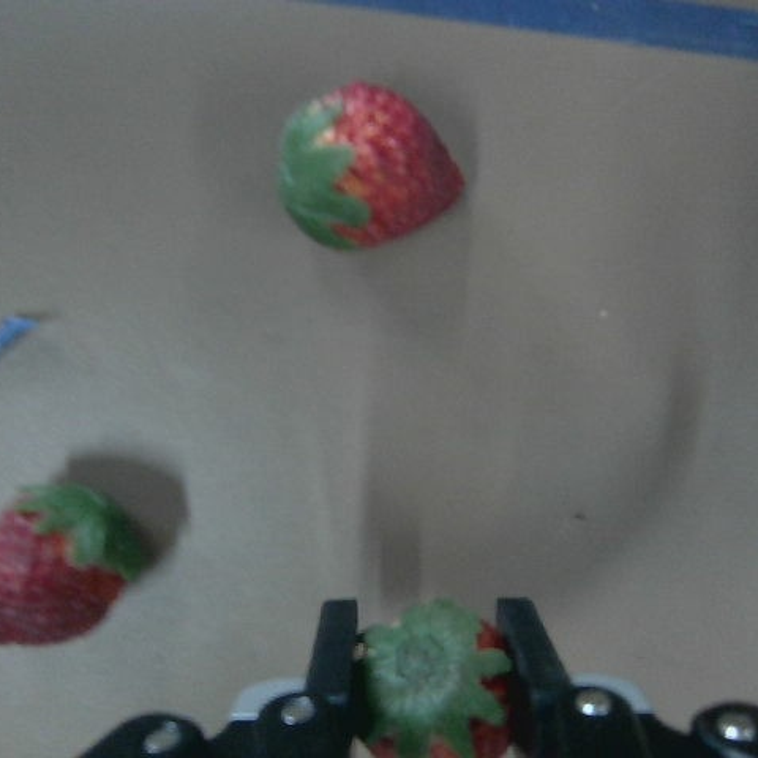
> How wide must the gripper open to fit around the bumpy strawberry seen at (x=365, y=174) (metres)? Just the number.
0.031
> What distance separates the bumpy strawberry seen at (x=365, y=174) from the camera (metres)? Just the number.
0.132
